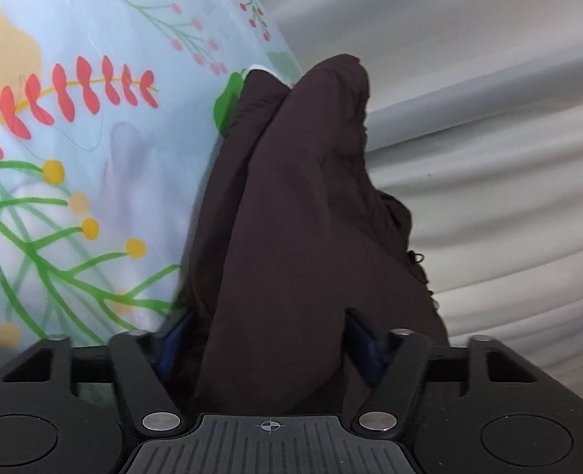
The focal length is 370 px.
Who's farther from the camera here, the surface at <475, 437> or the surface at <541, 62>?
surface at <541, 62>
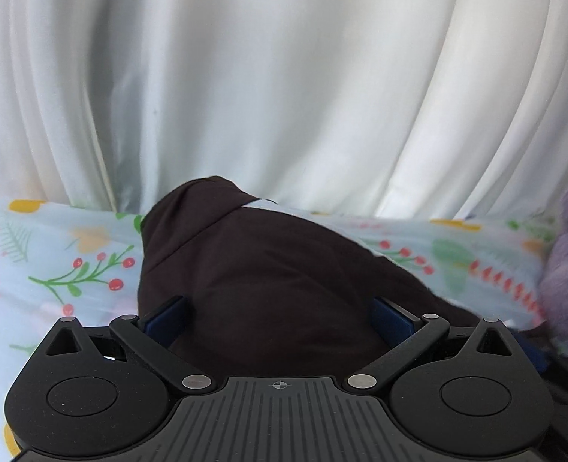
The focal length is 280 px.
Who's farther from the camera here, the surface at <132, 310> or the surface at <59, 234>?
surface at <59, 234>
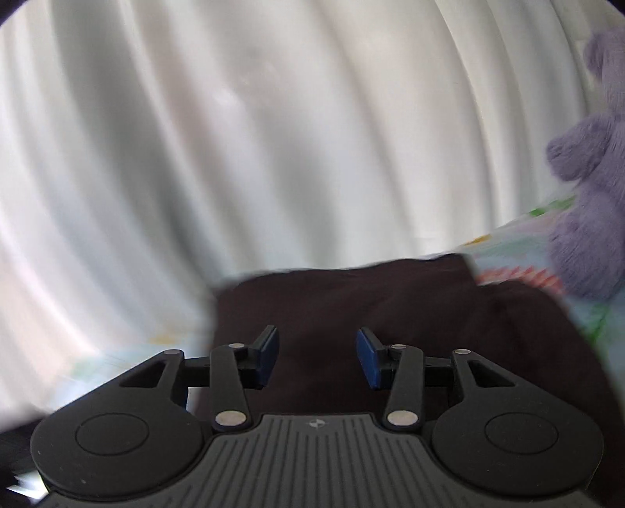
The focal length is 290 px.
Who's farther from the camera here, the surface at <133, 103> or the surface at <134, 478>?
surface at <133, 103>
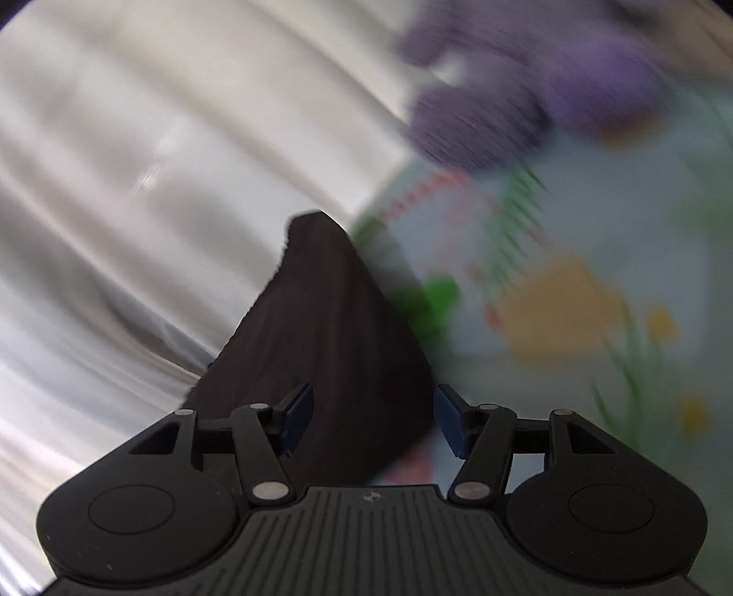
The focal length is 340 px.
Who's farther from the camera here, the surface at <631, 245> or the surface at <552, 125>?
surface at <552, 125>
